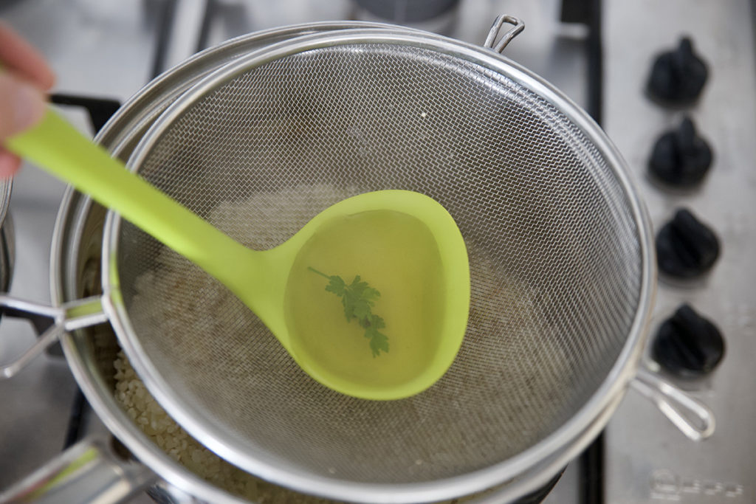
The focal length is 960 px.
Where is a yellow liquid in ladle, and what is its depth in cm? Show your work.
Location: (399, 301)
Opposite edges: (347, 379), (390, 212)
Size in pixels = sqrt((390 - 347)**2 + (379 - 212)**2) = 172 px
True size ~ 7.7 cm
Depth = focal length * true size / size in pixels = 960 * 7.7 / 172 = 43.0 cm
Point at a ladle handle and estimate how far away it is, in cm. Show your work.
Location: (131, 197)
Opposite edges: (25, 131), (252, 272)
Size in pixels = sqrt((252 - 25)**2 + (272 - 131)**2) = 267 px
True size ~ 9.5 cm
Depth = focal length * true size / size in pixels = 960 * 9.5 / 267 = 34.2 cm
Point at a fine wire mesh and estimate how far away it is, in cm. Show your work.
Location: (378, 145)
Opposite edges: (121, 228), (638, 281)
Size in pixels = sqrt((638 - 121)**2 + (281 - 228)**2) = 520 px
True size ~ 22.6 cm
Depth = focal length * true size / size in pixels = 960 * 22.6 / 520 = 41.7 cm
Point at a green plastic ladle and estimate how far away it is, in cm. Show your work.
Location: (254, 263)
Opposite edges: (4, 143), (462, 332)
Size in pixels = sqrt((462 - 4)**2 + (332 - 143)**2) = 495 px
True size ~ 20.3 cm
Depth = focal length * true size / size in pixels = 960 * 20.3 / 495 = 39.4 cm
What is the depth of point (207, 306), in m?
0.418
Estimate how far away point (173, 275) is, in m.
0.415
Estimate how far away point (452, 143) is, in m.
0.433
